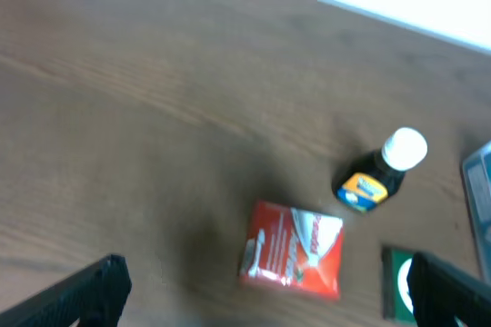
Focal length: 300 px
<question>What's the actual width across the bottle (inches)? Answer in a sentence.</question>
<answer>I'd estimate 1.7 inches.</answer>
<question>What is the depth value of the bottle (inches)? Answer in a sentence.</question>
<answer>That's 11.0 inches.</answer>
